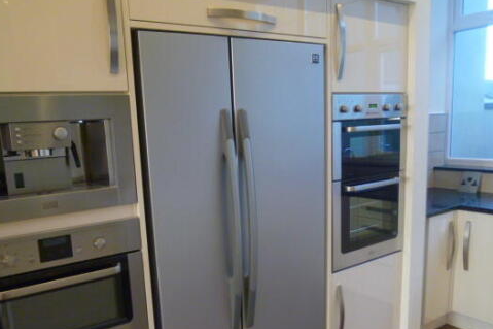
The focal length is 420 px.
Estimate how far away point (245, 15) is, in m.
1.671
